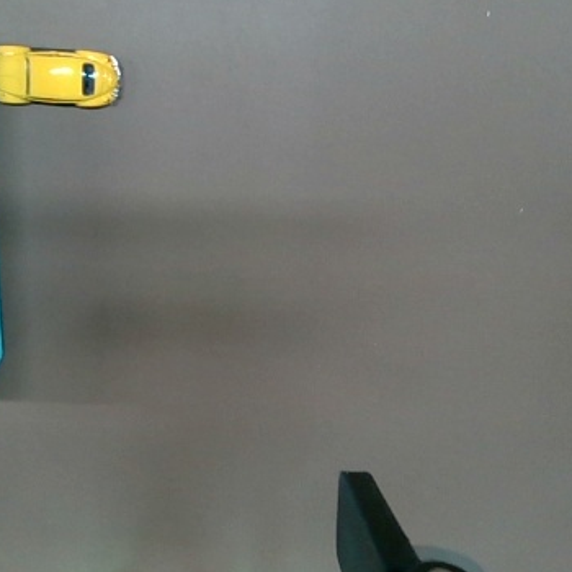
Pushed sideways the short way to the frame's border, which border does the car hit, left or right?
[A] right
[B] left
B
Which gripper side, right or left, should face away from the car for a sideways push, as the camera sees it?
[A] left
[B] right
B
